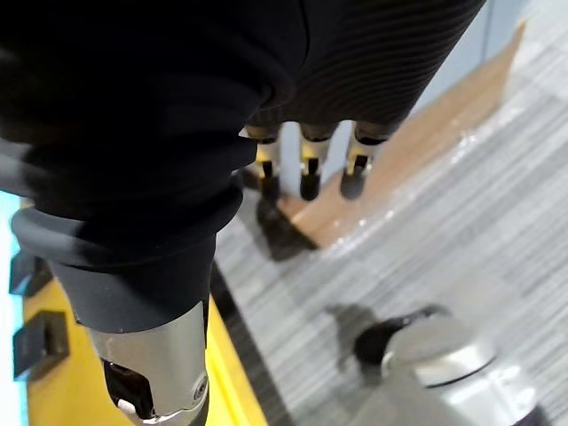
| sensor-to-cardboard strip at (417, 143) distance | 54.0 cm |
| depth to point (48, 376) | 55.5 cm |
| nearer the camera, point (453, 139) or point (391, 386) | Point (391, 386) |
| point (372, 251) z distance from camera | 58.9 cm |
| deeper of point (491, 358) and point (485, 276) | Point (485, 276) |
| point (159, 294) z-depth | 6.7 cm |
